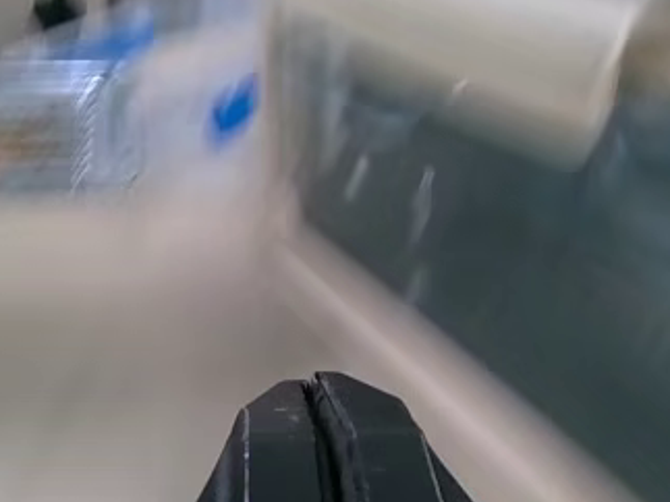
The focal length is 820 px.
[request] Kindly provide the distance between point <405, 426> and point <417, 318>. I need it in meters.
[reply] roughly 0.235 metres
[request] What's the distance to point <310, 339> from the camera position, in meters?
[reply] That's 0.368 metres.
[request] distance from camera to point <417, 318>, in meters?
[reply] It's about 0.310 metres away.
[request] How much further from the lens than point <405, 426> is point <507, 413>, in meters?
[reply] That's about 0.192 metres.
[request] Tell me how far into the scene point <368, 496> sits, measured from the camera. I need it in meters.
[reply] That's 0.067 metres.
